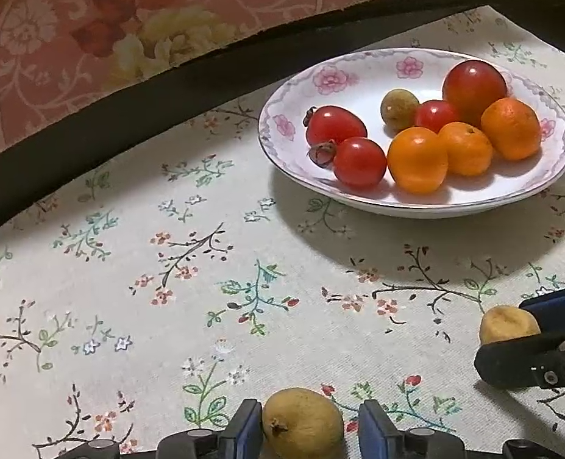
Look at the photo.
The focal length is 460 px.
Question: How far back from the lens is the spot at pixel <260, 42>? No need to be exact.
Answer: 13 in

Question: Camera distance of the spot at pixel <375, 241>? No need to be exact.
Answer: 9 in

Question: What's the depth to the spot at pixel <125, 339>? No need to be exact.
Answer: 8 in

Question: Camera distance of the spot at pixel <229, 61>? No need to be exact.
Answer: 13 in

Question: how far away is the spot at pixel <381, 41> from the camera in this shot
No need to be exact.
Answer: 14 in

